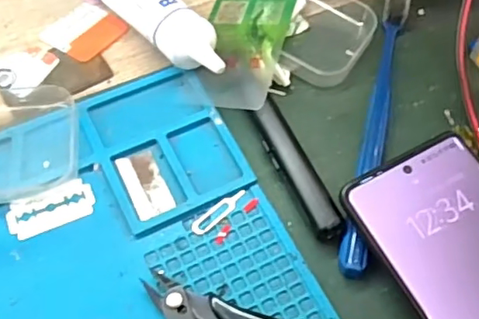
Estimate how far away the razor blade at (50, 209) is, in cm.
28.6
